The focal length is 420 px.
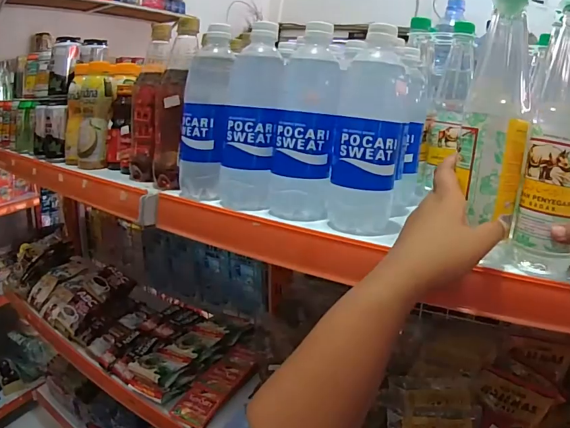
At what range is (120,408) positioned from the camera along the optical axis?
3.065ft

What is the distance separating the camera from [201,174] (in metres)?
0.47

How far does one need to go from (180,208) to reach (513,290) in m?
0.37

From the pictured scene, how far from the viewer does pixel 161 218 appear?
0.51 m

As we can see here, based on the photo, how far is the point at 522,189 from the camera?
12.35 inches

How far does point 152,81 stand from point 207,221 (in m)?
0.23

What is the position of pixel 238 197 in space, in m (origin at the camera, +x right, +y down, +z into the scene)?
(-0.052, -0.018, 0.461)

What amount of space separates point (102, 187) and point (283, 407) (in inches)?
17.84

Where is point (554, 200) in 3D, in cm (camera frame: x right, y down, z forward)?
(21.6, -1.2, 28.4)

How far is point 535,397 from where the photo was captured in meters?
0.52

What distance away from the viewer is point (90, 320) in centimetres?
84.1

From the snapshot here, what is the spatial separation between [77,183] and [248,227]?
1.221ft

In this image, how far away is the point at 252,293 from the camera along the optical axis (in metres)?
0.96

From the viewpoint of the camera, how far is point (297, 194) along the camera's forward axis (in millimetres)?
434

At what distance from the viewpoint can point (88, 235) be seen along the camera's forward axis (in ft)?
4.37

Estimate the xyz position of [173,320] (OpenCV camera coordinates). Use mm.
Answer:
(-250, 219, 853)

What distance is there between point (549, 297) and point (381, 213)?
0.18m
